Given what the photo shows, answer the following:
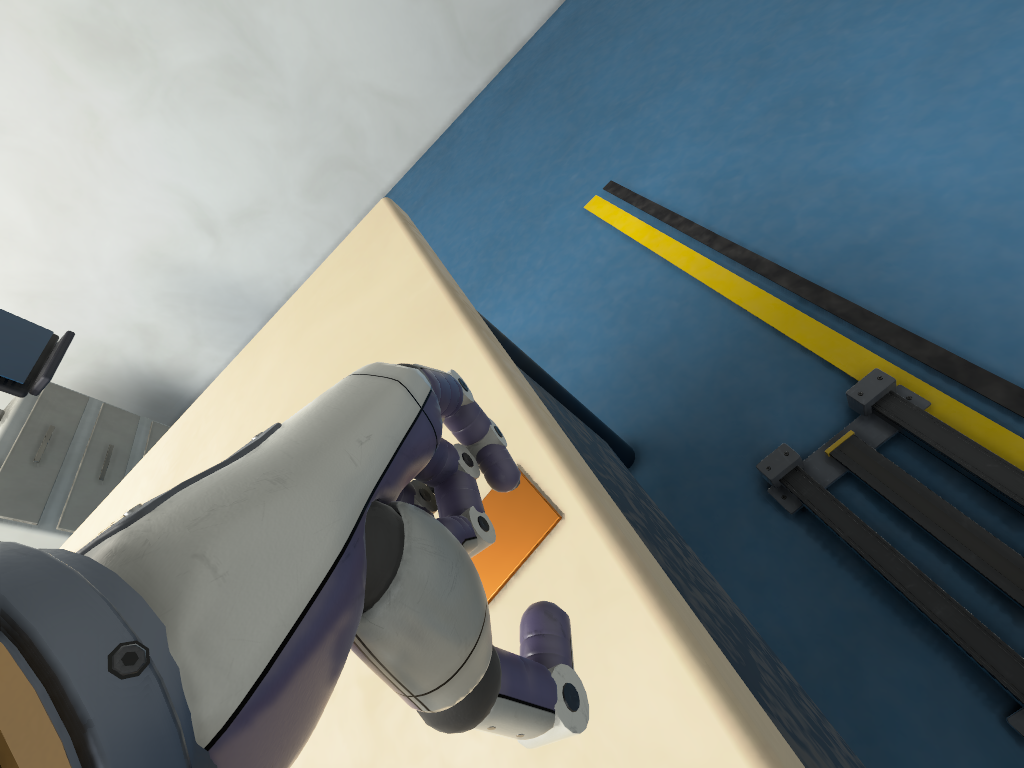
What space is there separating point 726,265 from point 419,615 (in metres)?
1.33

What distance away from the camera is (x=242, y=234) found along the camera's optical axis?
9.067 feet

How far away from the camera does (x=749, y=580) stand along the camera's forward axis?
889mm

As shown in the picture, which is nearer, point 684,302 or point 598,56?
point 684,302

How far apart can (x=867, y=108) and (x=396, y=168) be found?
2384mm

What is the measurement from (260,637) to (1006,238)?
1.32m

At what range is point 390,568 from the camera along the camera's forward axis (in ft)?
0.30

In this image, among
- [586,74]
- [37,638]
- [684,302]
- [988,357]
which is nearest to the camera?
[37,638]

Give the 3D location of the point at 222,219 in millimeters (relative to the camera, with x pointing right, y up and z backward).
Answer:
(-1621, 921, -2681)

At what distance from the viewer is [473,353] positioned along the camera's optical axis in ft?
1.22

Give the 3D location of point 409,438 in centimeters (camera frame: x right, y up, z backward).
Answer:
(-2.5, -1.3, -11.6)

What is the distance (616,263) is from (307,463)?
4.901ft

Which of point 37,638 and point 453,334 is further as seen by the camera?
point 453,334

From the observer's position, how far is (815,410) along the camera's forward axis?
0.96m

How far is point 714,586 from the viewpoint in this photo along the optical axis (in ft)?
2.38

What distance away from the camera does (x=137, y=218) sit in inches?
99.49

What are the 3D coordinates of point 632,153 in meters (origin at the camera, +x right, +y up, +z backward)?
(0.427, 0.817, -1.696)

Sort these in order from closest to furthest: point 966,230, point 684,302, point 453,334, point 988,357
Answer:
1. point 453,334
2. point 988,357
3. point 966,230
4. point 684,302

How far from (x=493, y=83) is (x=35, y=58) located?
2096 mm

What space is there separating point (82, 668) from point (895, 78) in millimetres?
1735

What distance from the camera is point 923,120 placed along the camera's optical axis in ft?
3.65

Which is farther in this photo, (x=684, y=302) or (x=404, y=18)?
(x=404, y=18)

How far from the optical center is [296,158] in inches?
104.34
